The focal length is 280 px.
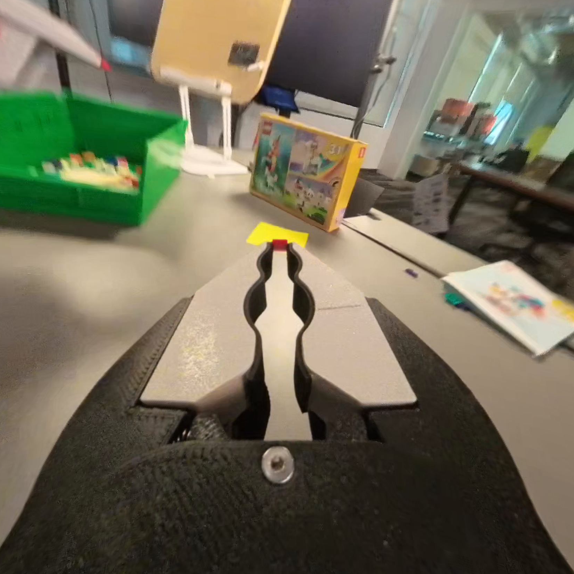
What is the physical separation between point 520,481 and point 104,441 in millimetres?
80

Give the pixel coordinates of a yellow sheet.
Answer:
(277, 233)

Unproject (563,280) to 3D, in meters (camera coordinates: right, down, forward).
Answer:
(2.484, -0.083, 2.588)

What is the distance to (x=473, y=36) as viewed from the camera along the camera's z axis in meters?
4.326

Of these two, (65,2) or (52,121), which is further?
(65,2)

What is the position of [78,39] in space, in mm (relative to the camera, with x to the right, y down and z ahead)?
(-163, -194, 201)

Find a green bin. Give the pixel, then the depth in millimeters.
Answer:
[55, 160], 440 millimeters

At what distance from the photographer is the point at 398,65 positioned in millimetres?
4126

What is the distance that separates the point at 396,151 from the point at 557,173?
292.6cm

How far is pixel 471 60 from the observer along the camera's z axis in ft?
15.119

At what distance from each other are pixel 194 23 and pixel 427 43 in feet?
17.531

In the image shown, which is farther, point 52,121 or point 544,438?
point 52,121

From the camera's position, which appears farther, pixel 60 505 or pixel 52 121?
pixel 52 121

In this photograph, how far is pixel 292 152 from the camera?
1.491 feet

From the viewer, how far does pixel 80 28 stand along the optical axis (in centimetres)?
192.1

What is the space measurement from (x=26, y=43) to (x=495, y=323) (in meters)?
0.509

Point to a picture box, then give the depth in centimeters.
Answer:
(306, 174), 45.1 centimeters

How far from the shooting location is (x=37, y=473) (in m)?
0.136

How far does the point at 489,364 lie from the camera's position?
0.932 ft

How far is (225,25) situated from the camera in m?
0.513
